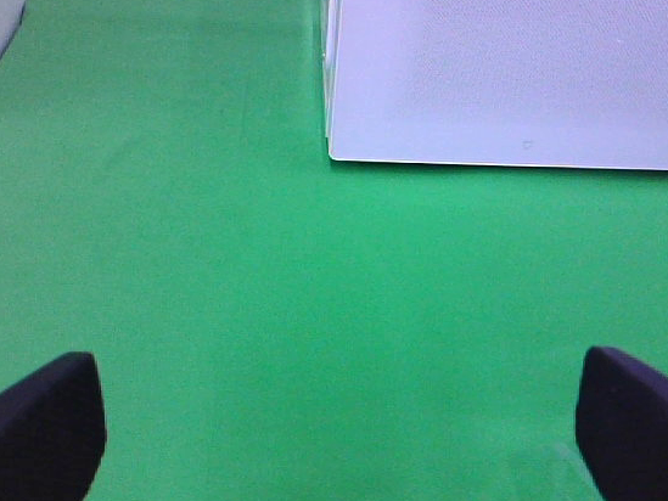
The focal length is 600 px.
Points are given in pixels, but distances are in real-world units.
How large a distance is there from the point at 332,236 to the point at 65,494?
0.395 m

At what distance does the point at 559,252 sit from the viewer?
1.609 feet

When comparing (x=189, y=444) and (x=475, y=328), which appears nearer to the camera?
(x=189, y=444)

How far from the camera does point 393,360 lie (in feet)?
1.378

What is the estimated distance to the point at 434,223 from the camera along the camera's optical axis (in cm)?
50.8

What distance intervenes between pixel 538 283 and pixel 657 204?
0.155m

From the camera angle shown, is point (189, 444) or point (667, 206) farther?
point (667, 206)

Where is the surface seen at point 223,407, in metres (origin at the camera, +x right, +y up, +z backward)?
(-0.072, -0.102, -0.394)

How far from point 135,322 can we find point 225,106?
26.3 centimetres

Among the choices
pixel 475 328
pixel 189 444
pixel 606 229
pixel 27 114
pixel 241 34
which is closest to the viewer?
pixel 189 444

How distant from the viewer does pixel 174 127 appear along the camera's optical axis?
584mm

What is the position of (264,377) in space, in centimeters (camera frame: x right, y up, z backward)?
(-4.7, -8.6, -40.9)

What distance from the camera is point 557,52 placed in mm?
463

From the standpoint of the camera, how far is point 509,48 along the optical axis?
1.504ft

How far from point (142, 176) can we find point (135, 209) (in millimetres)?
41

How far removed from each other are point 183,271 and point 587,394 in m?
0.387

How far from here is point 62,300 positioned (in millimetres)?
448

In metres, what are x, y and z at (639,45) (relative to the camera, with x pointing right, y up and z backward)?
(0.235, 0.158, -0.460)

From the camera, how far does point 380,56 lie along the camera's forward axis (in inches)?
18.09

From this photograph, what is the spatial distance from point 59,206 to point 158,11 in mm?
332

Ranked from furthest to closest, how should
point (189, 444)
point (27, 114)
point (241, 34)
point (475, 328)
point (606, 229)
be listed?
point (241, 34) → point (27, 114) → point (606, 229) → point (475, 328) → point (189, 444)

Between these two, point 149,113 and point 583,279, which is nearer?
point 583,279

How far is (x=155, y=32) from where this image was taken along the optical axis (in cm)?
69.7
